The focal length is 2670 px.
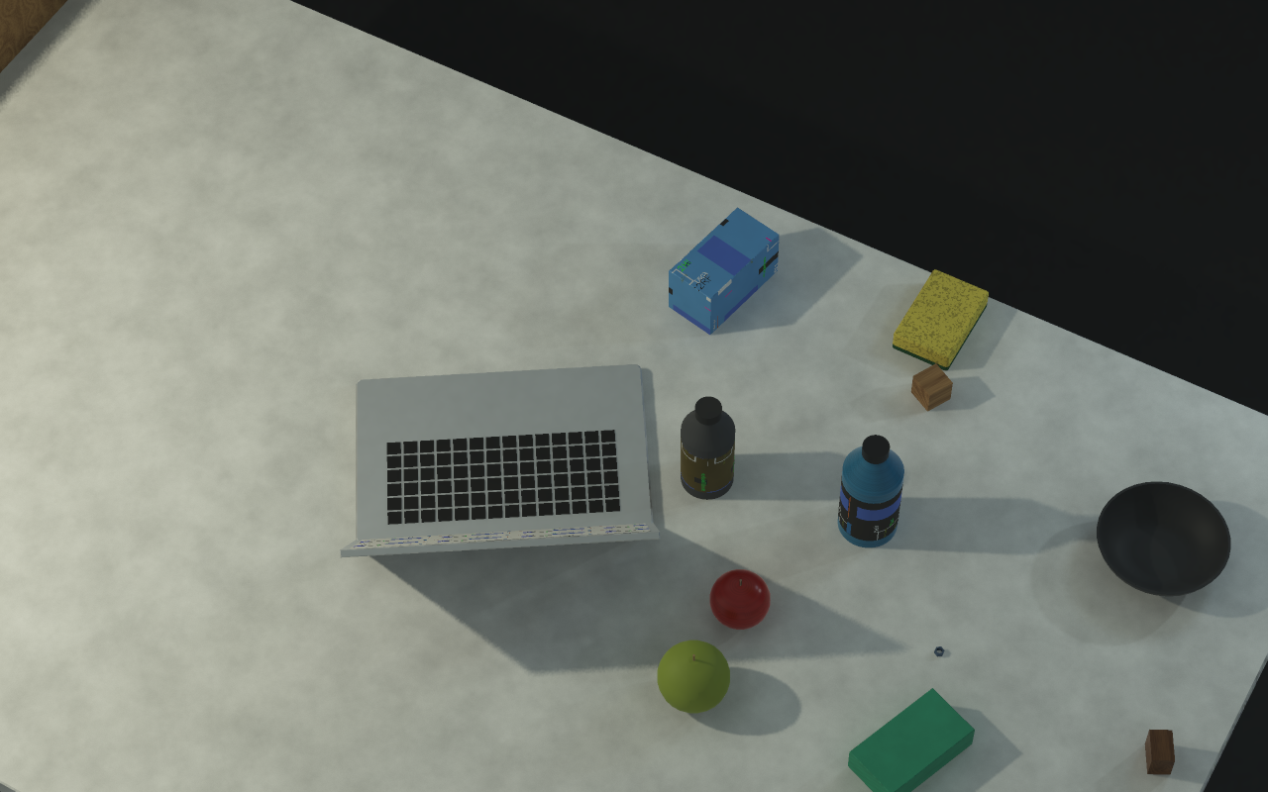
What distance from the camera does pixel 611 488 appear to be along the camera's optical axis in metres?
3.038

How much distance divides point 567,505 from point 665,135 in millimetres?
1278

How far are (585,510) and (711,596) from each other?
7.64 inches

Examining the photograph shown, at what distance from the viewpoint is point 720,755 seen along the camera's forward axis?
9.372 feet

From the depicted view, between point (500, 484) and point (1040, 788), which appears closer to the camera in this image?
point (1040, 788)

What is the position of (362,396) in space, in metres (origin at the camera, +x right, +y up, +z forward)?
(-0.317, -0.001, 3.117)

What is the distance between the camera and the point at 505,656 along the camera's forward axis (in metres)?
2.929

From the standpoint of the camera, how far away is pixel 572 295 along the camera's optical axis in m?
3.213

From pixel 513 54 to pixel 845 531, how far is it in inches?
59.94

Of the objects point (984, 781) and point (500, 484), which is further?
point (500, 484)

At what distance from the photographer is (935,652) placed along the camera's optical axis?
115.00 inches

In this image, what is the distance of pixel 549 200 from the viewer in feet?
10.819

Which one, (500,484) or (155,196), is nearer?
(500,484)

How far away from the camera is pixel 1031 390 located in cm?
312.5

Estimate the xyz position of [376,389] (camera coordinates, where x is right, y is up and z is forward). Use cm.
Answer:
(-30.1, 0.8, 312.2)

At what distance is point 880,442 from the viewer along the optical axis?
9.512ft

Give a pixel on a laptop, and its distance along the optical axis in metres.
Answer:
(501, 460), 3.063 metres

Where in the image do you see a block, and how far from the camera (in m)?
[1159, 751], 2.817 m

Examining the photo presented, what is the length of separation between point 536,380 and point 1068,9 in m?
1.572
